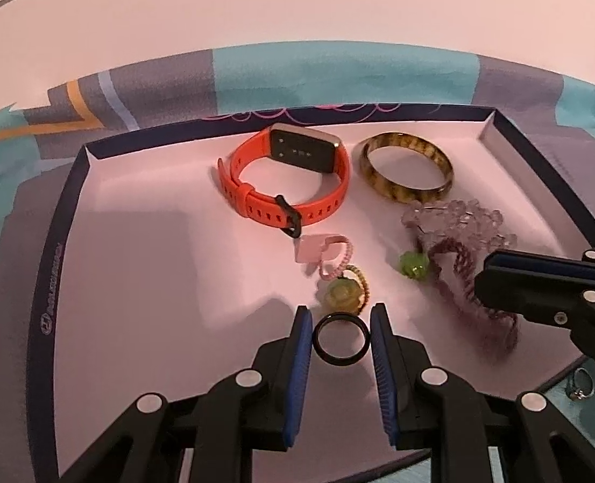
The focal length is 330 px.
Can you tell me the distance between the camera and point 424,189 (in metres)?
0.192

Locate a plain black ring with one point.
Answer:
(340,341)

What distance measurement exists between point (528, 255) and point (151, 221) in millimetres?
183

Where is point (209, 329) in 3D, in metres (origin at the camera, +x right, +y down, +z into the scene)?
(-0.039, 0.038, 0.136)

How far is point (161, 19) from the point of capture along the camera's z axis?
193mm

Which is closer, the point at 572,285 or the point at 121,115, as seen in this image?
the point at 572,285

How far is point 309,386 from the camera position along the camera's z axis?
0.404 feet

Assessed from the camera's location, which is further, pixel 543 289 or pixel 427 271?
pixel 427 271

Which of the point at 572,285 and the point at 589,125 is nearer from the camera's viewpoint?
the point at 572,285

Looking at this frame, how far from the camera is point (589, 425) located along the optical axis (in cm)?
9.8

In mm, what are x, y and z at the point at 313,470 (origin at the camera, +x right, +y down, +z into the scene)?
(3, 85, 102)

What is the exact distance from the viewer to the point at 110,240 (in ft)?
0.526

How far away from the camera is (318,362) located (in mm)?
129

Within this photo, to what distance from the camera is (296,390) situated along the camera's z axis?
0.271ft

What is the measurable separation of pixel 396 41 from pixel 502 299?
248mm

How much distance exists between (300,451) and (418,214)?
0.428 ft

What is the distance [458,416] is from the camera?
0.200 ft

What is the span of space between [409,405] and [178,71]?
9.89 inches
